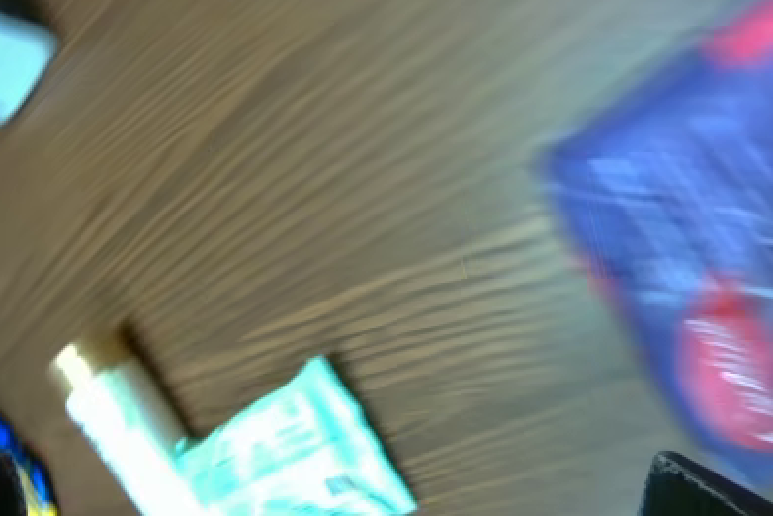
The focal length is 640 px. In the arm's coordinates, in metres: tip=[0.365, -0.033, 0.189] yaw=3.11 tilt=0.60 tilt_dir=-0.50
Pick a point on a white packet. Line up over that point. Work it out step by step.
White packet: at (291, 473)
Where the gripper would land: (583, 268)
Error right in the image ≈ -0.135 m
Error up in the image ≈ -0.121 m
Image right, in the arm's axes = (cos(yaw), sin(yaw)) = (cos(3.11), sin(3.11)) = (-1.000, 0.032)
Image up, in the arm's axes = (-sin(yaw), cos(yaw)) = (-0.032, -1.000)
Move = error right × image right + error up × image up = -0.135 × (-1.000, 0.032) + (-0.121) × (-0.032, -1.000) = (0.139, 0.117) m
Goal = tip + move = (0.365, -0.033) + (0.139, 0.117) = (0.504, 0.084) m
Distance to move = √(0.139² + 0.117²) = 0.182 m
Lined up before moving (within 0.02 m)? 0.182 ≥ 0.02, so no
